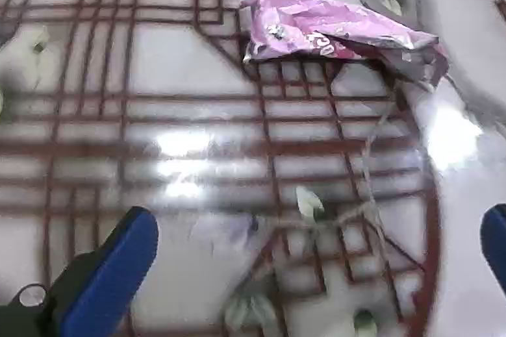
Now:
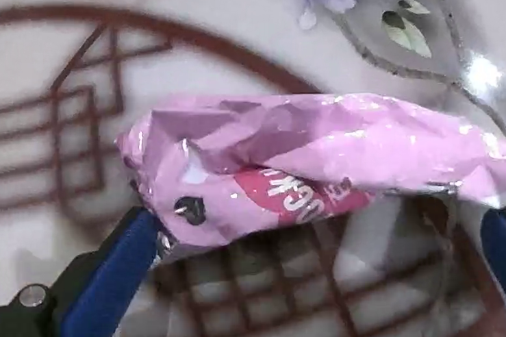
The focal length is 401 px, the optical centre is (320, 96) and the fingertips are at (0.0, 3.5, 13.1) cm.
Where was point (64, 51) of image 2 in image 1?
out of view
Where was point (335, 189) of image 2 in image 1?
[339, 44]
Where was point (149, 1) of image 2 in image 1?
out of view
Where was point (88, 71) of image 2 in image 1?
out of view
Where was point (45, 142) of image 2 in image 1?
out of view
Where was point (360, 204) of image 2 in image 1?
[349, 58]
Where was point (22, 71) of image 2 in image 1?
out of view
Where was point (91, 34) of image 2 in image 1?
out of view
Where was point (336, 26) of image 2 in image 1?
out of view
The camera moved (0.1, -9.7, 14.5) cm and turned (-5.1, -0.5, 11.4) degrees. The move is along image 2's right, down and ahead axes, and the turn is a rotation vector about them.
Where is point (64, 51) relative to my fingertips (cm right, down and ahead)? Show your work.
Match in image 1: out of view, so can't triangulate
Estimated depth ~ 16.0 cm
Right of the camera ~ -12.1 cm
Down from the camera ~ -2.1 cm
Offset = (right, down, depth) - fingertips = (-12.1, -2.1, 16.0) - (0.0, 3.5, 13.1) = (-12.1, -5.6, 2.9) cm
If I closed now, would that point be between the fingertips? no
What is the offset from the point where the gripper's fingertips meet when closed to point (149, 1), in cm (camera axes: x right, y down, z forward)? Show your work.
Match in image 1: out of view, so can't triangulate
Estimated depth ~ 18.5 cm
Right of the camera ~ -8.6 cm
Down from the camera ~ -4.8 cm
Offset = (right, down, depth) - fingertips = (-8.6, -4.8, 18.5) - (0.0, 3.5, 13.1) = (-8.6, -8.3, 5.4) cm
If I closed now, would that point be between the fingertips? no
